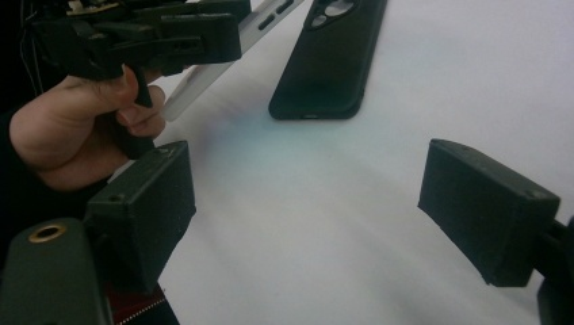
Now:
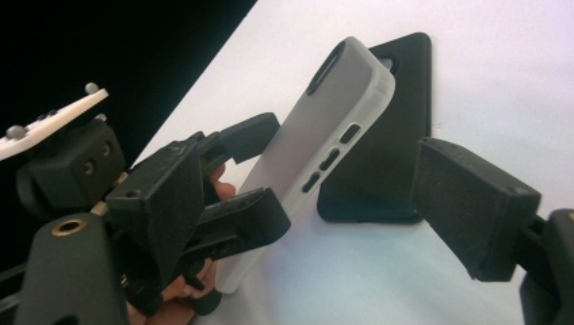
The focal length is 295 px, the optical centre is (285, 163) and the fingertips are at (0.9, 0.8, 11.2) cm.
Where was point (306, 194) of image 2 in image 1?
[261, 31]
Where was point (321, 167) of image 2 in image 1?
[277, 10]
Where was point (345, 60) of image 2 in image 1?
out of view
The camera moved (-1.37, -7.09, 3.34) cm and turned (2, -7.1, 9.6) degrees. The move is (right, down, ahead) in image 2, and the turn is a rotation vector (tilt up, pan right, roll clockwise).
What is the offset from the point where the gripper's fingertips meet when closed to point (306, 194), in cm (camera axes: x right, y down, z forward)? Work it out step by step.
Match in image 1: (261, 31)
Lens distortion: small
With the camera's turn undone = (261, 31) rotated by (-2, 7.1, -9.6) degrees = (277, 47)
Shift in y = 47 − 194 = -147 px
Pixels from centre = 47 − 163 = -116 px
Depth = (focal length × move down − pixels from centre × move ahead) ÷ shift = (295 × (-7.09) − (-116) × 3.34) ÷ (-147) = (-2091.55 − (-387.44)) ÷ (-147) = -1704.11 ÷ (-147) = 11.6 cm
Right of the camera = (x − centre x) × depth ÷ focal length = (306 − 285) × 11.6 ÷ 295 = 0.8 cm
Down from the camera = (y − centre y) × depth ÷ focal length = (194 − 163) × 11.6 ÷ 295 = 1.2 cm
Offset = (right, down, depth) − fingertips = (0.8, 1.2, 11.6) − (0.9, 0.8, 11.2) = (-0.1, 0.4, 0.4) cm
Between the fingers? yes
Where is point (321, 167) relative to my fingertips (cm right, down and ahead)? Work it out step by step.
Match in image 1: (277, 10)
Lens distortion: small
With the camera's turn undone = (277, 10) rotated by (-2, 7.1, -9.6) degrees = (289, 23)
Shift in y = 23 − 167 = -144 px
Pixels from centre = 23 − 163 = -140 px
Depth = (focal length × move down − pixels from centre × move ahead) ÷ shift = (295 × (-7.09) − (-140) × 3.34) ÷ (-144) = (-2091.55 − (-467.6)) ÷ (-144) = -1623.95 ÷ (-144) = 11.3 cm
Right of the camera = (x − centre x) × depth ÷ focal length = (321 − 285) × 11.3 ÷ 295 = 1.4 cm
Down from the camera = (y − centre y) × depth ÷ focal length = (167 − 163) × 11.3 ÷ 295 = 0.2 cm
Offset = (right, down, depth) − fingertips = (1.4, 0.2, 11.3) − (0.9, 0.8, 11.2) = (0.5, -0.6, 0.1) cm
Between the fingers? yes
